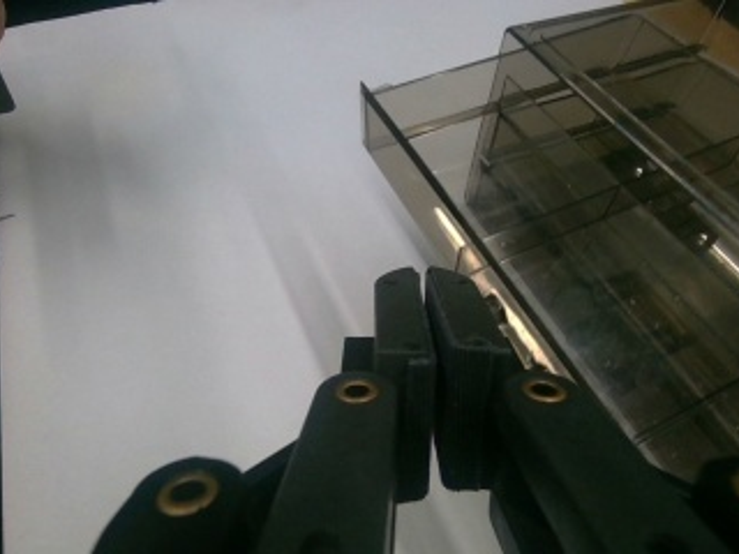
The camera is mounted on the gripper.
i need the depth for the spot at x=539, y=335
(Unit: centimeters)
I'd say 11.5 centimeters.
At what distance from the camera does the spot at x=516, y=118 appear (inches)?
Around 8.4 inches.
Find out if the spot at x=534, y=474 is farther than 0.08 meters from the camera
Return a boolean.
False
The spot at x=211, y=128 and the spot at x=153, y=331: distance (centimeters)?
It's about 15.0 centimeters.
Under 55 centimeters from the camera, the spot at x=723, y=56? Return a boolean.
True
